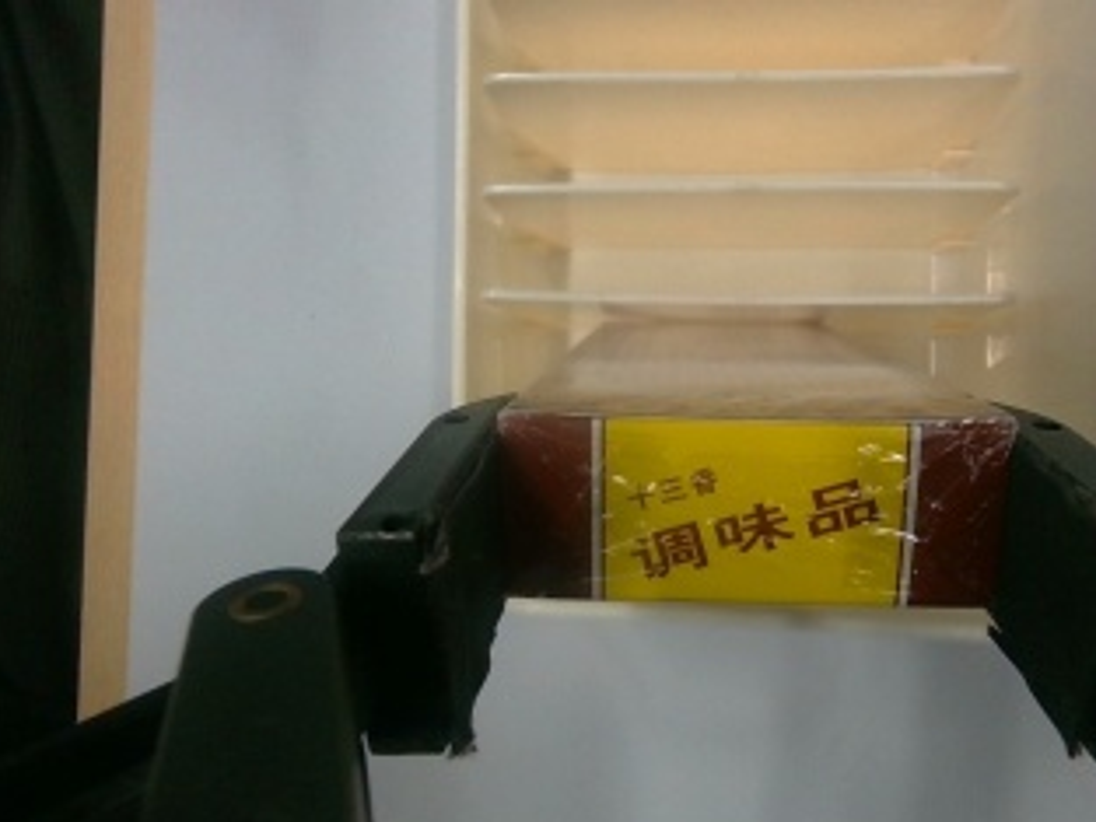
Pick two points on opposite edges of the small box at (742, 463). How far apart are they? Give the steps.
Physical span ≈ 5.6 cm
Edges: (505, 463), (1006, 463)
Span in pixels = 1006 − 505 = 501 px
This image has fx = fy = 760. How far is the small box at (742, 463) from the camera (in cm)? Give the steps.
Distance = focal length × physical span / span in pixels = 760 × 5.6 / 501 = 8.5 cm
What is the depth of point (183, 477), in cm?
25.2
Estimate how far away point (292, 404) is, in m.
0.248
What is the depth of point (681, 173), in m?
0.223
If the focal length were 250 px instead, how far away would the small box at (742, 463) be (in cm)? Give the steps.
Distance = focal length × physical span / span in pixels = 250 × 5.6 / 501 = 2.8 cm
